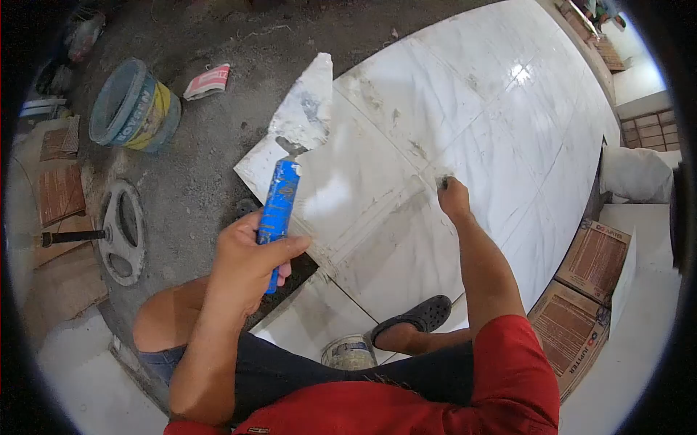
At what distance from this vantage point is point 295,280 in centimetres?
63.9

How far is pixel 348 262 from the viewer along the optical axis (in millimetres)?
633

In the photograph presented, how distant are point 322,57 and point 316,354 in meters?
0.772

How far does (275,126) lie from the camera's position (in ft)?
0.927

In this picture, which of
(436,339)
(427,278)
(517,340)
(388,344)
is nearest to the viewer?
(517,340)

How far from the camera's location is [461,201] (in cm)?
46.6

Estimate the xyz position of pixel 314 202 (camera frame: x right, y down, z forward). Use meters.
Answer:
(-0.091, -0.045, 0.626)

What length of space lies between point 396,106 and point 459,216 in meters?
0.393

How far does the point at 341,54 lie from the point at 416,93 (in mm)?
292

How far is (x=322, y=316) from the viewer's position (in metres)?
0.635

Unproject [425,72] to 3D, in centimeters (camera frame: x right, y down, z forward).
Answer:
(27.3, -50.3, 61.9)

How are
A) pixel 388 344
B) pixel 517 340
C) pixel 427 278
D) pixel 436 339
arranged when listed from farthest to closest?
pixel 427 278
pixel 388 344
pixel 436 339
pixel 517 340

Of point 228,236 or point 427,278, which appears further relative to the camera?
point 427,278

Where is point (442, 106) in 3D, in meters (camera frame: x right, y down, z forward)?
(0.318, -0.373, 0.628)

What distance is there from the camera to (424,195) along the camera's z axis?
2.088 ft

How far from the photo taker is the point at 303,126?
0.285m

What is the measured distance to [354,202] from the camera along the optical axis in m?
0.632

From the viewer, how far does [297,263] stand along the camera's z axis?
2.089 feet

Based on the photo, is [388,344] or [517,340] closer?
[517,340]

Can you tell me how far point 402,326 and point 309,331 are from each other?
28.8 cm

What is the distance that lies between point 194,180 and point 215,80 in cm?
38.9

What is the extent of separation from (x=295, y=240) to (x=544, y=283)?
106.8cm

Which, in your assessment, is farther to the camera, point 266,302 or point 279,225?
point 266,302
